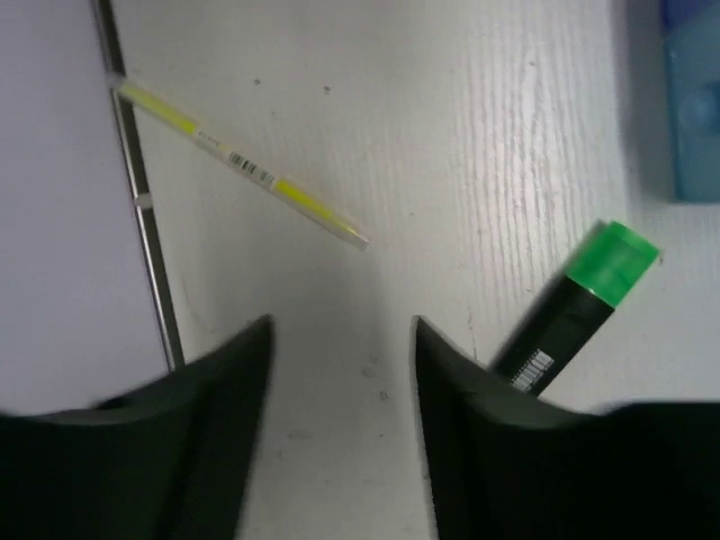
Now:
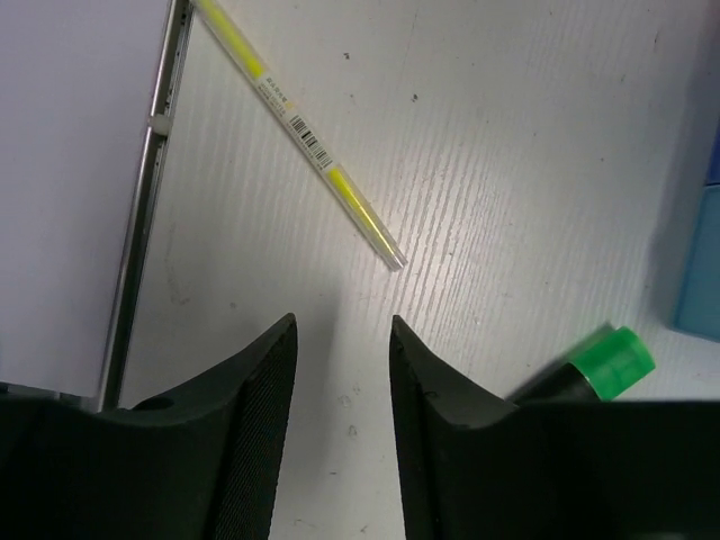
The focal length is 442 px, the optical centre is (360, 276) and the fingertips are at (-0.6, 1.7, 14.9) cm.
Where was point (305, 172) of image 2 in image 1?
[261, 194]
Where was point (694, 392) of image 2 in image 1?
out of view
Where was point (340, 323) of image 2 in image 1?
[335, 309]
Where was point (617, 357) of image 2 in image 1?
[613, 256]
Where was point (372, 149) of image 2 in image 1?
[309, 149]
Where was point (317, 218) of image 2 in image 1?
[288, 228]
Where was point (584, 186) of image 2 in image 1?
[522, 97]
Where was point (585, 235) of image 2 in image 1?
[544, 145]
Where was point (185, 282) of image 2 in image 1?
[208, 317]
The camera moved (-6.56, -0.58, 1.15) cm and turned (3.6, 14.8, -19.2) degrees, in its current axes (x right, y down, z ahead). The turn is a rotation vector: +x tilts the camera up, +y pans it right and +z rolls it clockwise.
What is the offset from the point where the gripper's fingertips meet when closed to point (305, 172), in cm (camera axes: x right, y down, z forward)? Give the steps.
In image 1: (261, 194)
Lens distortion: small
Without the rotation = (261, 194) rotated by (-3.6, -14.8, 19.2) degrees = (167, 166)
Parallax in x = 167 - 305 = -138 px
Pixels from centre = 167 - 360 = -193 px
Depth = (focal length * move right - pixels from centre * move ahead) / parallax = (442 * (-6.56) - (-193) * 1.15) / (-138) = (-2899.52 - (-221.95)) / (-138) = -2677.57 / (-138) = 19.4 cm
Right of the camera = (x - centre x) * depth / focal length = (305 - 360) * 19.4 / 442 = -2.4 cm
Down from the camera = (y - centre y) * depth / focal length = (172 - 276) * 19.4 / 442 = -4.6 cm
Offset = (right, down, depth) - fingertips = (-2.4, -4.6, 19.4) - (-0.6, 1.7, 14.9) = (-1.8, -6.3, 4.5) cm
Would closing now pinch that exact spot? no
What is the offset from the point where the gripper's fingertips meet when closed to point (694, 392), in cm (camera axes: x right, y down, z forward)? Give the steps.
In image 1: out of view, so can't triangulate
Depth by eye ~ 22.5 cm
Right of the camera ~ 17.3 cm
Down from the camera ~ 6.0 cm
Offset = (right, down, depth) - fingertips = (17.3, 6.0, 22.5) - (-0.6, 1.7, 14.9) = (17.9, 4.3, 7.6) cm
Would closing now pinch that exact spot? no
